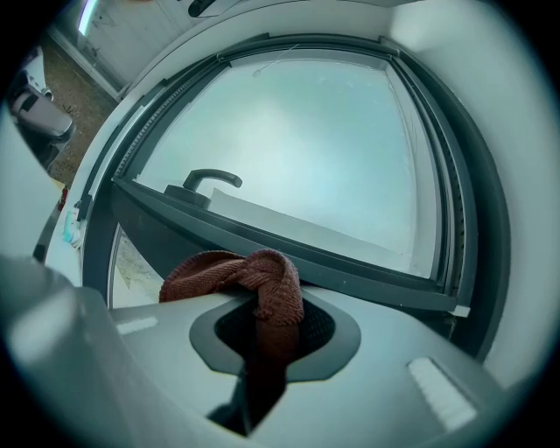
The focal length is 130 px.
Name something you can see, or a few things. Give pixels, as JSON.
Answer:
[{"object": "window handle", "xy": [199, 178]}]

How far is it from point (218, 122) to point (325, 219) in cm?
36.8

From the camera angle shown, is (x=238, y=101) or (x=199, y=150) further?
(x=238, y=101)

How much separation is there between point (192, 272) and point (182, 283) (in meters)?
0.012

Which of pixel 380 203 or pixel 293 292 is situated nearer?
pixel 293 292

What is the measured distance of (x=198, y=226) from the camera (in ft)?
0.412

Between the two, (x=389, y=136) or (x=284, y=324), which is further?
(x=389, y=136)

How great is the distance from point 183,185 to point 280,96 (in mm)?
330

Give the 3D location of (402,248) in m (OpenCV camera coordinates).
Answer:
(0.177, 0.042, 0.150)

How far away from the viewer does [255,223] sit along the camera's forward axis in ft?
0.646

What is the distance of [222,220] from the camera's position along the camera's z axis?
0.144 m

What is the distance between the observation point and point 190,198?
186mm

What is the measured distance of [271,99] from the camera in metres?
0.282

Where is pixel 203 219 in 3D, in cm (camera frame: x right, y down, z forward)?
(-9.2, 0.0, 14.6)

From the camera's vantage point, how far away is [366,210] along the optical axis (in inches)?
6.88

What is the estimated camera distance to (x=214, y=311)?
57 millimetres

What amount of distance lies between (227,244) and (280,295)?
0.213 feet

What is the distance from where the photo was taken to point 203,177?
203 mm
